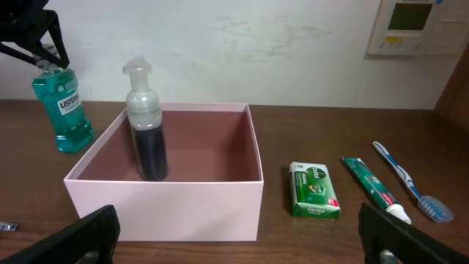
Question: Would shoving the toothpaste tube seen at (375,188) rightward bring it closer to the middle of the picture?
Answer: No.

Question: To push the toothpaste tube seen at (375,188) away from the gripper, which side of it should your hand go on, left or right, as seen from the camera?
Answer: Left.

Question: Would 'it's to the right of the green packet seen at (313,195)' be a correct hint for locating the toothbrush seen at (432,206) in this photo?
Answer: Yes.

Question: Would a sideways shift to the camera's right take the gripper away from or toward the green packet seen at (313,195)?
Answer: Toward.

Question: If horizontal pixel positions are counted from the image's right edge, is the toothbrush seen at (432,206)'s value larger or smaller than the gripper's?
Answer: Smaller.

